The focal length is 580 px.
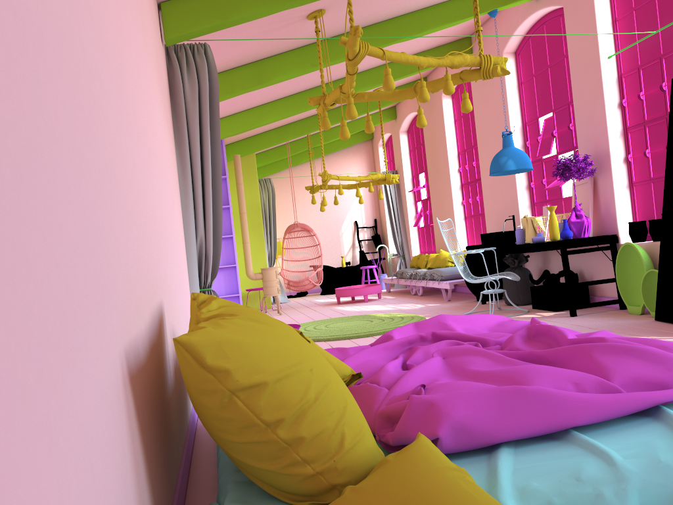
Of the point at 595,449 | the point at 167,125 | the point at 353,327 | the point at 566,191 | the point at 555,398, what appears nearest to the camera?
the point at 595,449

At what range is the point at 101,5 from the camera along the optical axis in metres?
1.67

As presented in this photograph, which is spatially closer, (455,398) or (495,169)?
(455,398)

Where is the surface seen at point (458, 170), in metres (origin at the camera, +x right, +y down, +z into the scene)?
(2.22, -1.61, 10.62)

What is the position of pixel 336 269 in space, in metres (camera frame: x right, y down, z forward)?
(0.01, 0.24, 13.72)

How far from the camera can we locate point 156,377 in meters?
1.97

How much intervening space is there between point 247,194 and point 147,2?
805 centimetres

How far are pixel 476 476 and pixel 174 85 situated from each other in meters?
4.00

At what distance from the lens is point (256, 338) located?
1.63 m

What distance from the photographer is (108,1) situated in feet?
5.95

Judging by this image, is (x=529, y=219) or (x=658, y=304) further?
(x=529, y=219)

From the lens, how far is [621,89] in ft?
20.7

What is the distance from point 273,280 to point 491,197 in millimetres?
3859

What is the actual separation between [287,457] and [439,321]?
6.26ft

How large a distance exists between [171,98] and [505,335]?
10.7 feet

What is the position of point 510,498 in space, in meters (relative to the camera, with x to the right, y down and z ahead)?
(0.48, 0.66, 1.62)

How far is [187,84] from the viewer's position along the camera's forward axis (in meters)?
4.68

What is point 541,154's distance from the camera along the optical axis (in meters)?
7.85

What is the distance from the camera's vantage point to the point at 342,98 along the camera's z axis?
5746 millimetres

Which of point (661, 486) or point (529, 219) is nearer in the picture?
point (661, 486)

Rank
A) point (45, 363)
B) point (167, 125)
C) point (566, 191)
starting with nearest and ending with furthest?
1. point (45, 363)
2. point (167, 125)
3. point (566, 191)

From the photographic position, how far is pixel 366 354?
283 centimetres

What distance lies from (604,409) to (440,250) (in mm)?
9583
